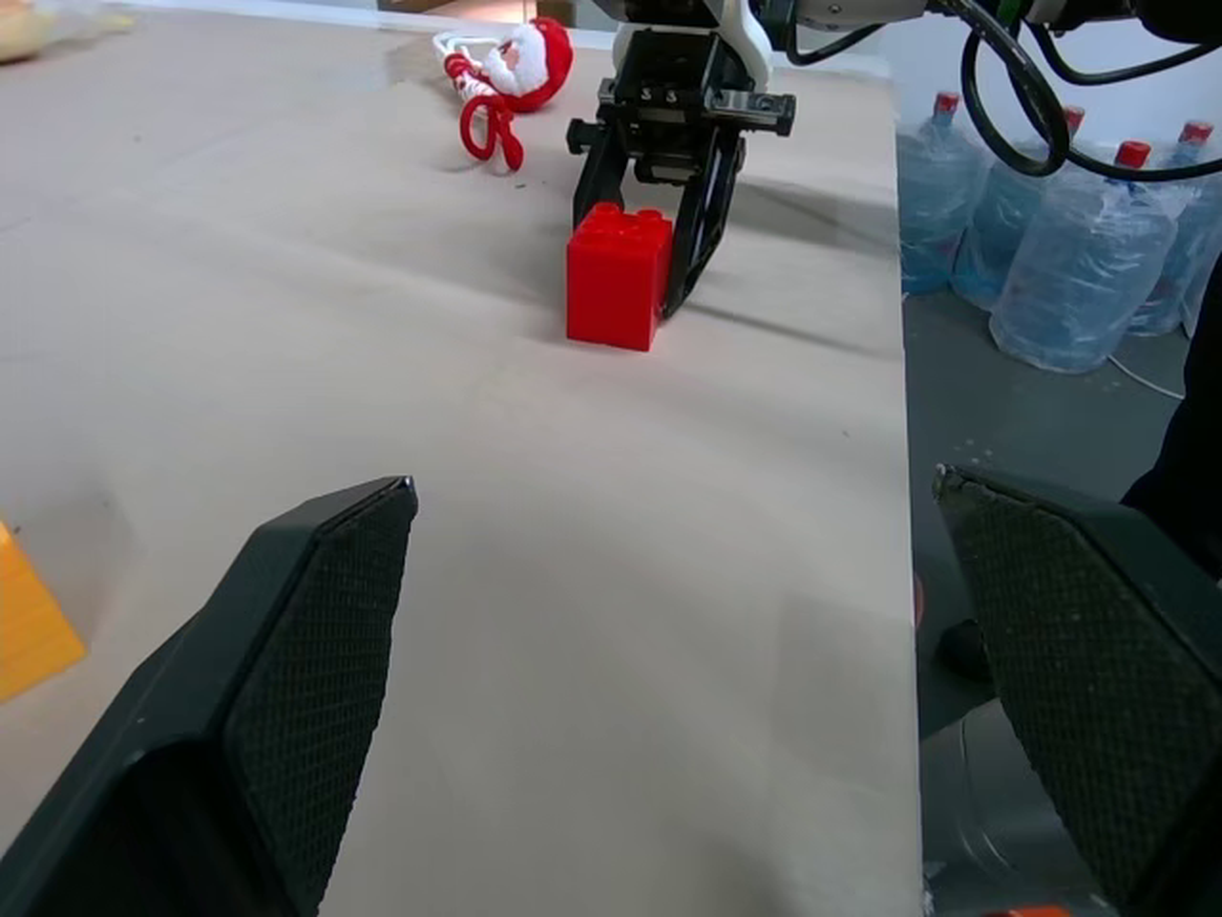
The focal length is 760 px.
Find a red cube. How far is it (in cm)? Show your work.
Location: (619, 279)
Edges: (604, 344), (626, 210)
Apparent size = sqrt((626 - 604)**2 + (344 - 210)**2) = 136 px
Real size ~ 4.8 cm
Depth = focal length * real size / apparent size = 760 * 4.8 / 136 = 26.8 cm
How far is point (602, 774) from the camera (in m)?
0.148
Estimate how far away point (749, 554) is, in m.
0.198
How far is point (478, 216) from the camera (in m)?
0.365
